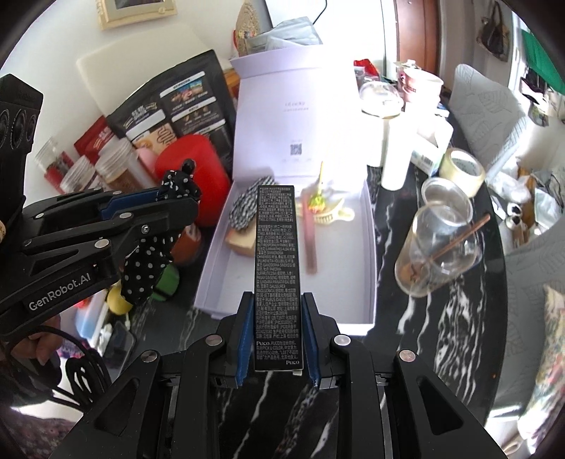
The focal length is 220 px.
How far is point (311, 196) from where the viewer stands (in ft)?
1.14

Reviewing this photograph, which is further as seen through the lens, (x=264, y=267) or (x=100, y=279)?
(x=264, y=267)

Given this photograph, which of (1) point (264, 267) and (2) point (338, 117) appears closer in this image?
(1) point (264, 267)

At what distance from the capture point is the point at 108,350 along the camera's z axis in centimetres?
29.9

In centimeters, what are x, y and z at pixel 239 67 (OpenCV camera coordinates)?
(-7.3, -33.1, 31.3)

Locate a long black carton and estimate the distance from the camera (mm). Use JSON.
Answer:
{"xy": [277, 267], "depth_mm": 121}

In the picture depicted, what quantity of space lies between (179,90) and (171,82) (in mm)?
23

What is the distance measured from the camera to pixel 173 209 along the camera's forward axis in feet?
0.39

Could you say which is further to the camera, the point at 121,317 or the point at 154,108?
the point at 121,317

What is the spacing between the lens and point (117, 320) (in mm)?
329

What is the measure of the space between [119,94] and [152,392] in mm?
505

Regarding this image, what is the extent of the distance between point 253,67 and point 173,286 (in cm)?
42.7

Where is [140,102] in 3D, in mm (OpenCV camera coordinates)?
(-246, -248, 272)

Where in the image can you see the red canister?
(198,176)

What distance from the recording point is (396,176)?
33.0 cm

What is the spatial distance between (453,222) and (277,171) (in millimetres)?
270

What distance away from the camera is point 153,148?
33.3 cm

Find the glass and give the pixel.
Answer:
(438,254)

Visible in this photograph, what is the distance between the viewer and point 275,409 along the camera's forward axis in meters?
0.22

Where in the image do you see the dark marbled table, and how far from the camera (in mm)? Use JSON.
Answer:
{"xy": [441, 317], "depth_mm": 231}

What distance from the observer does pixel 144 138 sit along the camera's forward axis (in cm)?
31.6

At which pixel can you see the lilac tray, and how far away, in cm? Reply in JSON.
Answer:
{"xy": [371, 254], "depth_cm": 25.9}
